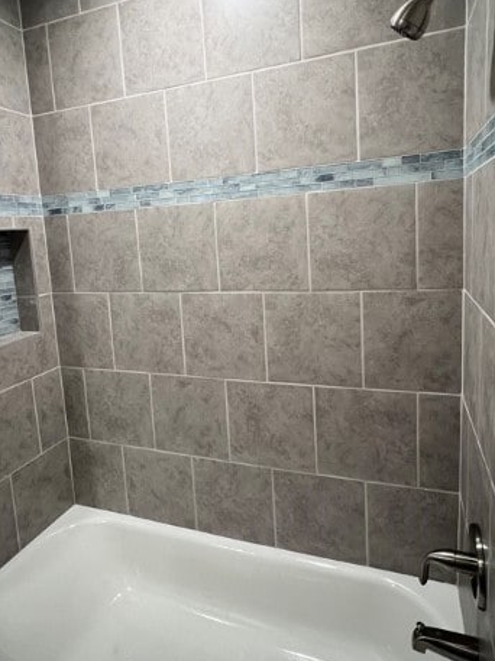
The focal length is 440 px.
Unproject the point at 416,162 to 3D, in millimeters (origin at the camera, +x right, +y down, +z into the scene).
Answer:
(465, -476, 1235)

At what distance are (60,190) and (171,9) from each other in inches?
29.1

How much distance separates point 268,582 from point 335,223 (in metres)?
1.24

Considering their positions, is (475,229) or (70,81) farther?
(70,81)

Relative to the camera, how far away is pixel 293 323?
145 centimetres

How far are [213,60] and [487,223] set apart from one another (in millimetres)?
956

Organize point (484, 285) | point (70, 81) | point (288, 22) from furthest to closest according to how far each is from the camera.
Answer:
point (70, 81)
point (288, 22)
point (484, 285)

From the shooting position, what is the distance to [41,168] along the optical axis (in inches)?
63.6

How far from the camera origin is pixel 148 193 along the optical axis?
150 cm

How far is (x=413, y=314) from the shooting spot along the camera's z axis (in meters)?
1.33

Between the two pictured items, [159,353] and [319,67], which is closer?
[319,67]

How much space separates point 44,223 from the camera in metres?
1.66

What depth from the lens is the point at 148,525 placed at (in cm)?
178

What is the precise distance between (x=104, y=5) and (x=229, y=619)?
2190mm

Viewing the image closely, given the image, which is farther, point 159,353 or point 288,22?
point 159,353

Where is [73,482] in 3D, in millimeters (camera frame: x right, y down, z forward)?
(-748, 632, 1897)

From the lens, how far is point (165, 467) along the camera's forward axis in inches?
68.3

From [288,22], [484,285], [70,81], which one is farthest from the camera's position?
[70,81]

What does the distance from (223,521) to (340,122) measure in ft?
4.68

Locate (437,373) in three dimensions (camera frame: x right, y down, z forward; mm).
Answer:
(547, 116, 1348)

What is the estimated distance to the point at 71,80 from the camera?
4.91 ft

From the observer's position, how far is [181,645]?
1.59 m

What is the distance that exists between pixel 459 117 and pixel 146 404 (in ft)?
4.51
